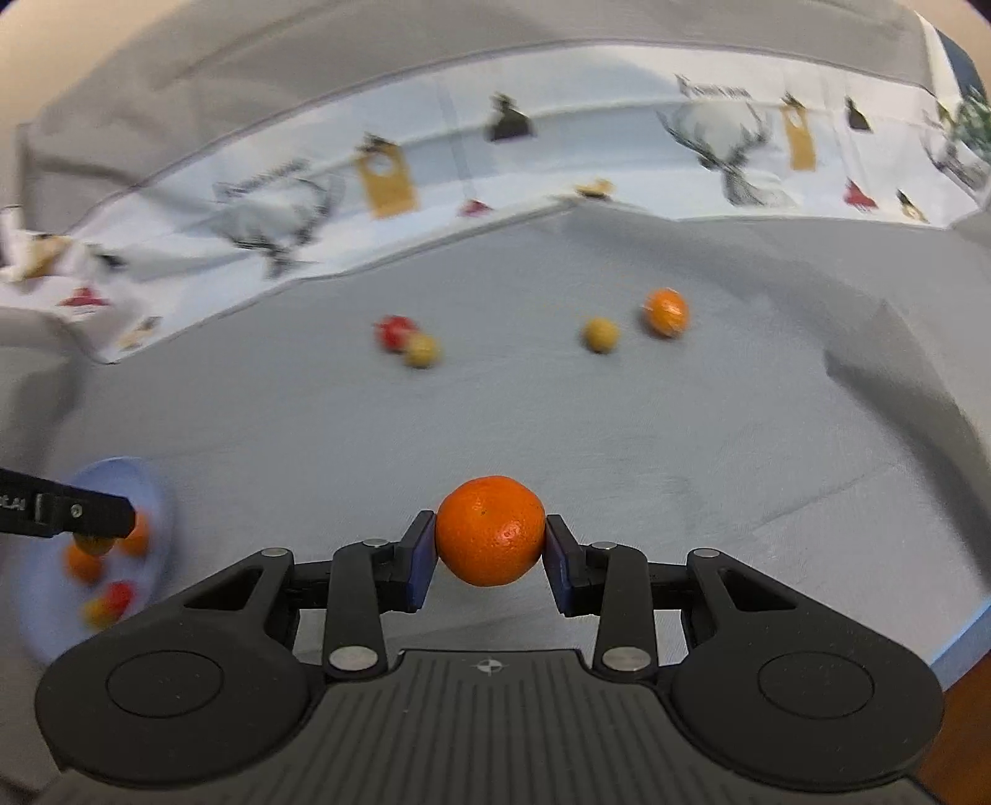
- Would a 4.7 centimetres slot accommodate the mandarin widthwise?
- Yes.
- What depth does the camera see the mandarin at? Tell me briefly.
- I'd estimate 12.2 centimetres.
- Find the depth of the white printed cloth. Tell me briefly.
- I'd say 52.6 centimetres.
